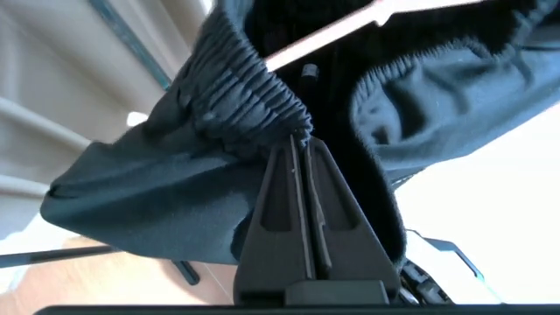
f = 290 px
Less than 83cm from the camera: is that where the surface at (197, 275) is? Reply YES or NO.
NO
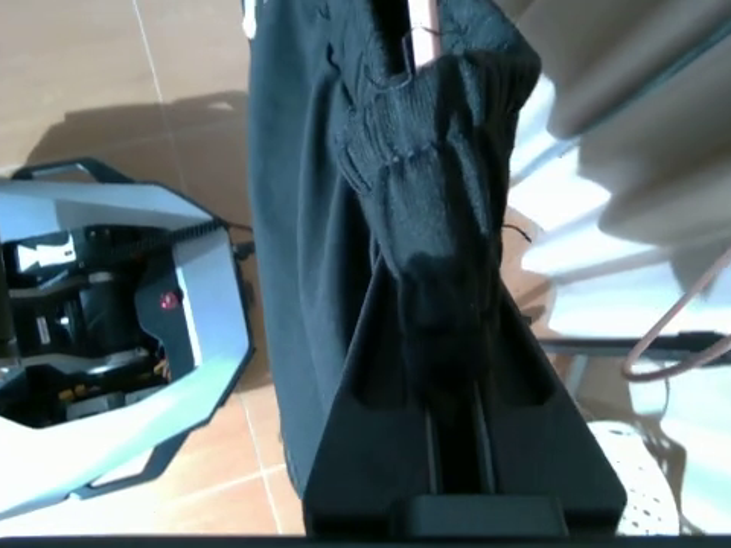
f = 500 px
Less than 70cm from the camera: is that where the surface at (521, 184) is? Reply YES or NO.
NO
